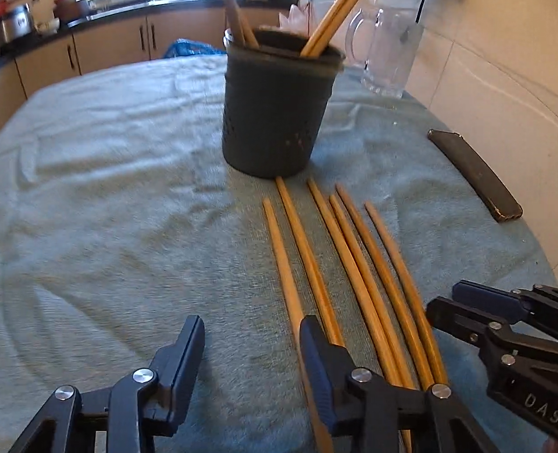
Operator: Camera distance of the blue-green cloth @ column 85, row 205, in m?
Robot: About 0.17 meters.
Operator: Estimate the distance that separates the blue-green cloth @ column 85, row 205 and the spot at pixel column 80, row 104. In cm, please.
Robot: I'd say 23 centimeters.
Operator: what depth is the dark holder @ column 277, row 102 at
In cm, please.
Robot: The camera is 16 centimeters from the dark holder @ column 277, row 102.
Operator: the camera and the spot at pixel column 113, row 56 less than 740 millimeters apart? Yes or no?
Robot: no
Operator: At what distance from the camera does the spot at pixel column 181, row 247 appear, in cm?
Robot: Around 16 centimeters.
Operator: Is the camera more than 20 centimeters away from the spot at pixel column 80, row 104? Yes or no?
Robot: yes
